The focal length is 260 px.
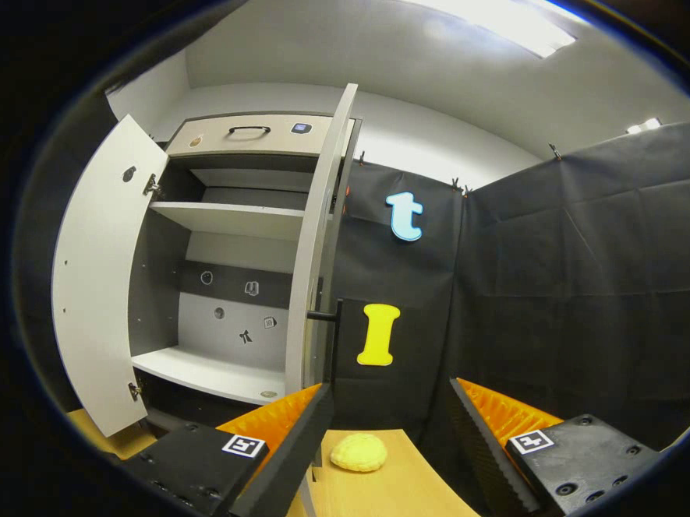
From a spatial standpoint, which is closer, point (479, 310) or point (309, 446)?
point (309, 446)

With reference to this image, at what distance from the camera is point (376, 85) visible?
6.730 ft

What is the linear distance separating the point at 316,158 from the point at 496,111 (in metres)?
2.726

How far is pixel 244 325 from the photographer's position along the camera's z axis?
0.732m

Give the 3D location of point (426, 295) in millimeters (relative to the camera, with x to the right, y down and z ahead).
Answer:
(417, 215, 1220)

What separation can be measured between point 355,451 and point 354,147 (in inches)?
37.56

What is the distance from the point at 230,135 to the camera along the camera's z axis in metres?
0.529

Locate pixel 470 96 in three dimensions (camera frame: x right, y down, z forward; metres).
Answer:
(1.201, -1.996, 1.872)

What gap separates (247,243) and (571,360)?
1.155 m

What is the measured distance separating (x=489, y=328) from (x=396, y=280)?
0.518 metres

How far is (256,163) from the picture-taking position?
23.53 inches

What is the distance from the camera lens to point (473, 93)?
1.823 meters

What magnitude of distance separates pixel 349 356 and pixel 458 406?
1.090 m

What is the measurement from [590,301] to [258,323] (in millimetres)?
1079

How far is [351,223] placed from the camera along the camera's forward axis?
1227 mm

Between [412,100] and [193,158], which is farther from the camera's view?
[412,100]

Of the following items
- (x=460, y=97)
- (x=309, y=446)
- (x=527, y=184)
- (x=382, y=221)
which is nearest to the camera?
(x=309, y=446)

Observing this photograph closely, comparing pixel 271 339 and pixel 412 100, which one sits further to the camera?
pixel 412 100

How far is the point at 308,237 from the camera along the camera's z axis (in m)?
0.234

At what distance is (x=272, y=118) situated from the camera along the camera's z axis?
0.558 m

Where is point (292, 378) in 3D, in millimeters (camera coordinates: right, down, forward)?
(-52, 122, 202)

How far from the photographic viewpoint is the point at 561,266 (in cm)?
64.8

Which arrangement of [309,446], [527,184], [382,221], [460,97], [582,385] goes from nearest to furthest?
[309,446], [582,385], [527,184], [382,221], [460,97]
